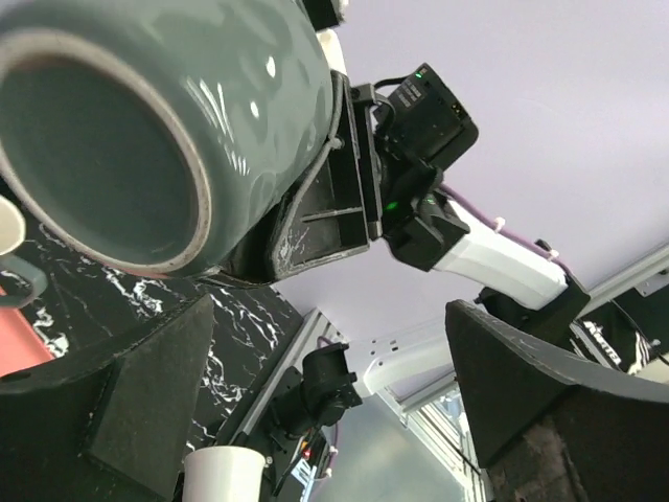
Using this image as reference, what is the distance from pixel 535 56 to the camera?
2.131 feet

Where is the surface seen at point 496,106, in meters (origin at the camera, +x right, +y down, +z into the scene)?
(0.271, -0.252, 0.686)

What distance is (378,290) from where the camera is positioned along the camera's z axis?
2.812 ft

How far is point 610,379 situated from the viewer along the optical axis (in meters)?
0.077

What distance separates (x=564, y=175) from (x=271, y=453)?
2.131 feet

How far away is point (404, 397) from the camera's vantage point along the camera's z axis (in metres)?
0.917

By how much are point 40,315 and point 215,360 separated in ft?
0.738

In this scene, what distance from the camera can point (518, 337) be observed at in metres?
0.104

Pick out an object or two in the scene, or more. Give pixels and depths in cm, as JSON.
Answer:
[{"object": "mug", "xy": [157, 126], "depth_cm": 10.2}]

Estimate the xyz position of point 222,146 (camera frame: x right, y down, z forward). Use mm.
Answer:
(-30, -28, 106)

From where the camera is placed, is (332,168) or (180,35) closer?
(180,35)

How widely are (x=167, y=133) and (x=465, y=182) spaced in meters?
0.703

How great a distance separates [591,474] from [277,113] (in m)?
0.118

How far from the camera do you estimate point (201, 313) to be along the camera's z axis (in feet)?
0.438

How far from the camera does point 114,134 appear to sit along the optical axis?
10.7 centimetres

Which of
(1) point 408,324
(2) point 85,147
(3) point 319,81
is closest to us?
(2) point 85,147

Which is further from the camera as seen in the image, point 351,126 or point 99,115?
point 351,126

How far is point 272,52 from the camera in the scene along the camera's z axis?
0.403 feet
